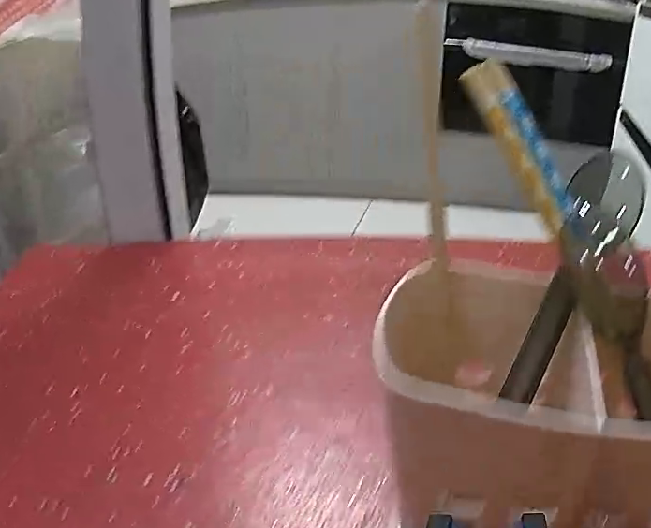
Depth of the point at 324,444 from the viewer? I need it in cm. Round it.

~31 centimetres

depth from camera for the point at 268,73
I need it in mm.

~1962 millimetres

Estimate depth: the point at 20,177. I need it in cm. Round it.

~70 centimetres

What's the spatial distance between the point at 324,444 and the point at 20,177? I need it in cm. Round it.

~61 centimetres

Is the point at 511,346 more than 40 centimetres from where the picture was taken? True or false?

false

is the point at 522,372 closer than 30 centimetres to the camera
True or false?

true

